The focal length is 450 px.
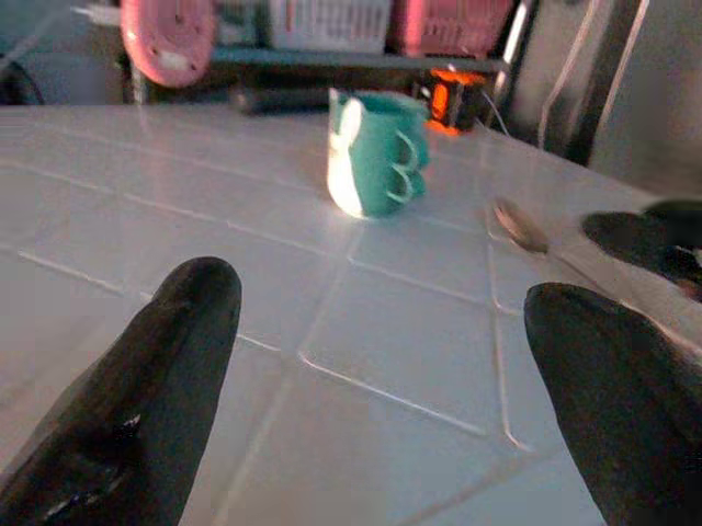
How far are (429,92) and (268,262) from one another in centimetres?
52.2

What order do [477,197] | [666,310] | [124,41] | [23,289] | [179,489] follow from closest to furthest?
[179,489], [23,289], [666,310], [477,197], [124,41]

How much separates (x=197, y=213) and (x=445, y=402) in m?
0.256

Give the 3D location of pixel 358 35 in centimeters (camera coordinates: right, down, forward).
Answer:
(0.9, -38.7, 76.8)

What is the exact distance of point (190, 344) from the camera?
0.237ft

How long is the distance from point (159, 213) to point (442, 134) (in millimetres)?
464

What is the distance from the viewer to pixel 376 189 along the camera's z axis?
364 mm

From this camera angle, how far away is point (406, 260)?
0.334 m

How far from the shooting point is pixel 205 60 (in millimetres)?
656

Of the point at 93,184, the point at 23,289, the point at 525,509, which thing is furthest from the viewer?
the point at 93,184

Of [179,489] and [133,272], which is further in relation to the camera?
[133,272]

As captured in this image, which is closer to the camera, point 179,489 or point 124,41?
point 179,489

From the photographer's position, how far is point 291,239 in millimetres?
346

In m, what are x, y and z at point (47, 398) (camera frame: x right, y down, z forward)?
(-0.136, 0.062, 0.196)

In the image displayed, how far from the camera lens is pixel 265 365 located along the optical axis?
22.8 cm

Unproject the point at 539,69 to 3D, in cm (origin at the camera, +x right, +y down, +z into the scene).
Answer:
(38.1, -38.7, 90.2)

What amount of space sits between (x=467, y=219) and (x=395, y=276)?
133 millimetres

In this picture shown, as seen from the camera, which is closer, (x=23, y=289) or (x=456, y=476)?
(x=456, y=476)

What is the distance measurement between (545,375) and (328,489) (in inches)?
4.62

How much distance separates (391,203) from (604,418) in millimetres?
312

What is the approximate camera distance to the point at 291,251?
1.080ft

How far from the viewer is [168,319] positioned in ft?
0.238

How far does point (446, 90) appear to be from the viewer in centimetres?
68.1
